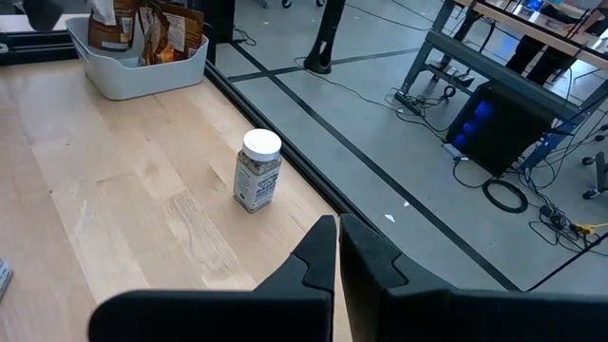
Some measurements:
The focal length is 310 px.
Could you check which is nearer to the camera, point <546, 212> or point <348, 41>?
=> Point <546, 212> is closest.
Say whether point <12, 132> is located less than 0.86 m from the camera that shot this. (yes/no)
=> Yes
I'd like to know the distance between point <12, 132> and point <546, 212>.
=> Looks like 2.56 m.
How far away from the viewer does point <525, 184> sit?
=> It's roughly 2.17 m from the lens.
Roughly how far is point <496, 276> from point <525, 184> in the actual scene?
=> Looks like 0.99 m.
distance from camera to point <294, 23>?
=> The depth is 3.30 m.
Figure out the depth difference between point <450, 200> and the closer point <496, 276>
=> 0.32 m, approximately.
